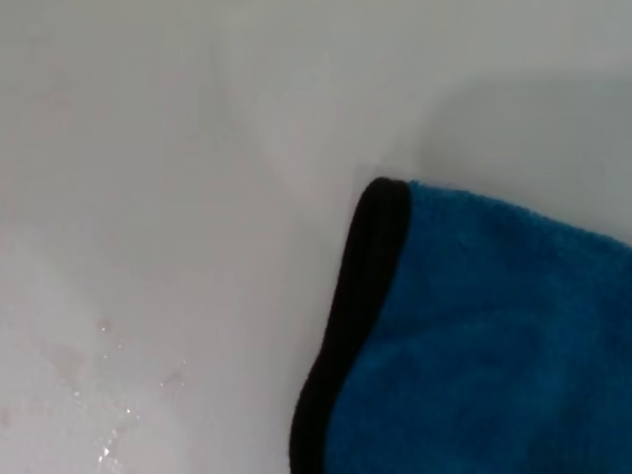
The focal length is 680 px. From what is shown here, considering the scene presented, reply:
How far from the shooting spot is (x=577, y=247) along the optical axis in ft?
0.632

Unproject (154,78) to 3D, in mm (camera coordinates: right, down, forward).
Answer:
(-46, -46, 197)

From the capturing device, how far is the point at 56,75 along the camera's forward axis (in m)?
0.196

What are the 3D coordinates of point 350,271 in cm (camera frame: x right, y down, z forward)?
(1.0, 1.0, 19.4)

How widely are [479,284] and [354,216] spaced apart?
40 millimetres

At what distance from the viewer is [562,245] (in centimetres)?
19.2

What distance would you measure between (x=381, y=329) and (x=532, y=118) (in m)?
0.075

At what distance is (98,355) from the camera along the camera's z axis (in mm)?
196

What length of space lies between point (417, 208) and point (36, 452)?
0.129 meters

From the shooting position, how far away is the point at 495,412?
0.190m

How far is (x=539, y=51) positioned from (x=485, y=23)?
17 millimetres

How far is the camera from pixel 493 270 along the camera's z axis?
0.631ft

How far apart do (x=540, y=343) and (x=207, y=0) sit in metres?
0.135

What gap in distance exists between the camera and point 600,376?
19.1cm

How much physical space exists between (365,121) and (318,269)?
45 millimetres

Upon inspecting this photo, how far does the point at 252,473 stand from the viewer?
198 mm

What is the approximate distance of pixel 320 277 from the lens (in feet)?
0.652

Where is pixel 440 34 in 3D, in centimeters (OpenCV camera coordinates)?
(3.6, -5.8, 19.8)
